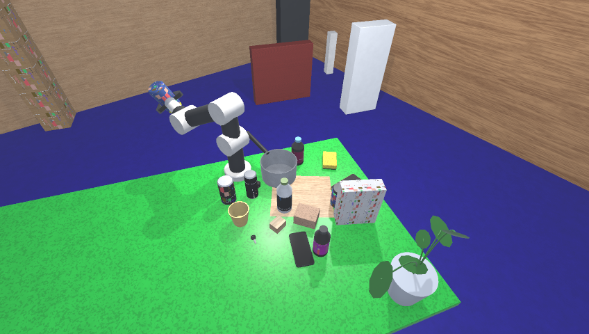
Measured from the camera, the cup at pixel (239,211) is 1.2 m away.
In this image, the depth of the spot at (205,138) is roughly 2.8 m.
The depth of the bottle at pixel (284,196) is 1.1 m.
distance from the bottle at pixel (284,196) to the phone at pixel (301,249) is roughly 0.2 m
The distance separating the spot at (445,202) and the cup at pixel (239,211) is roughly 1.8 m.
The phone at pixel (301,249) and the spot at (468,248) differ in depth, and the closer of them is the phone at pixel (301,249).
